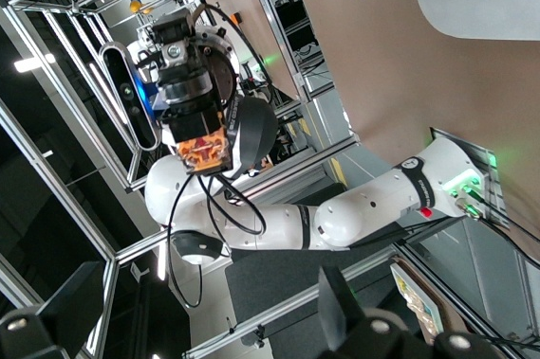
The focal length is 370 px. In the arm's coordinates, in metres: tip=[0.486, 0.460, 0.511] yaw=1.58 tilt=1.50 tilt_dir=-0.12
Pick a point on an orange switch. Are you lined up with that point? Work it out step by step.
Orange switch: pixel (200, 149)
Where the gripper would land, going straight down: right of the image
Gap right in the image ~ -0.064 m
Gap up in the image ~ -0.240 m
Image right, in the arm's axes = (cos(yaw), sin(yaw)) = (cos(1.58), sin(1.58)) = (-0.009, 1.000)
Image up, in the arm's axes = (-sin(yaw), cos(yaw)) = (-1.000, -0.009)
Move = gap right * image right + gap up * image up = -0.064 * (-0.009, 1.000) + (-0.240) * (-1.000, -0.009) = (0.241, -0.062) m
New position = tip + move = (0.486, 0.460) + (0.241, -0.062) = (0.727, 0.398) m
Distance to move = sqrt(0.241**2 + (-0.062)**2) = 0.249 m
Lined up (within 0.02 m)? 0.249 >= 0.02, so no
